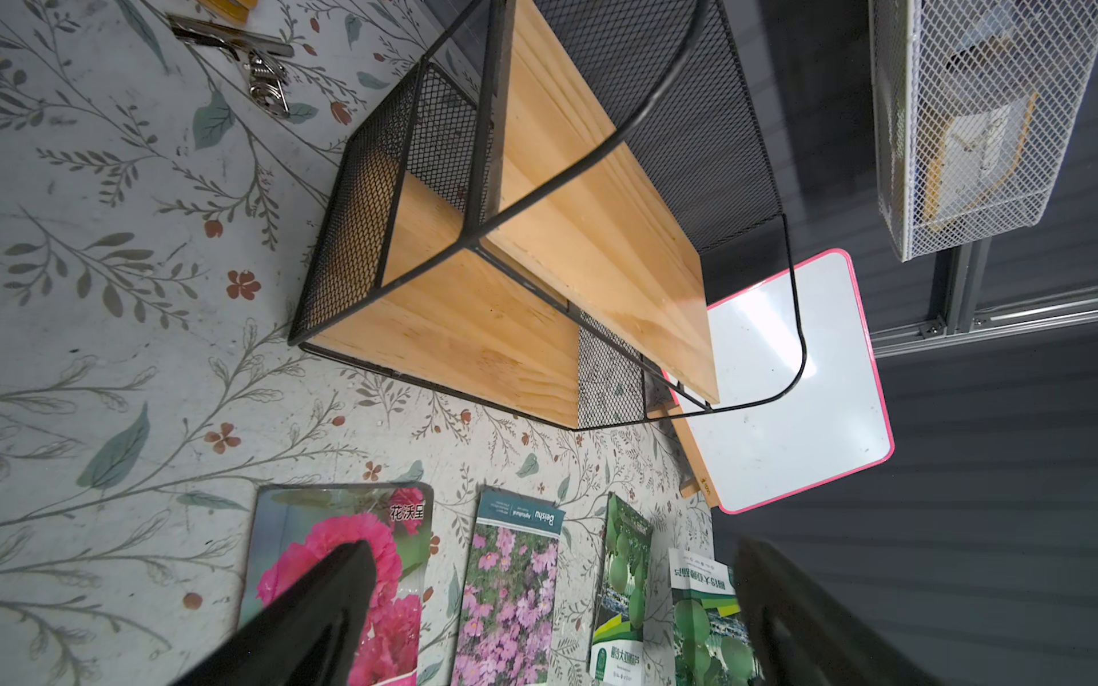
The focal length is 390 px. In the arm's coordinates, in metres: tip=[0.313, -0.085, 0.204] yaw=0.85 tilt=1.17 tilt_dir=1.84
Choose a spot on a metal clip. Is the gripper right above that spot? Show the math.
Metal clip: pixel (262, 78)
Where the gripper would land: (262, 542)
Error right in the image ≈ -0.069 m
Error up in the image ≈ 0.253 m
Image right, in the arm's axes = (cos(yaw), sin(yaw)) = (cos(0.85), sin(0.85)) = (0.660, 0.751)
Image up, in the arm's axes = (-sin(yaw), cos(yaw)) = (-0.751, 0.660)
Move = error right · image right + error up · image up = -0.069 · (0.660, 0.751) + 0.253 · (-0.751, 0.660) = (-0.236, 0.115) m
Target = tip + move = (0.313, -0.085) + (-0.236, 0.115) = (0.077, 0.030) m
Distance to move = √((-0.236)² + 0.115²) = 0.263 m
Lined up (within 0.02 m)? 0.263 ≥ 0.02, so no
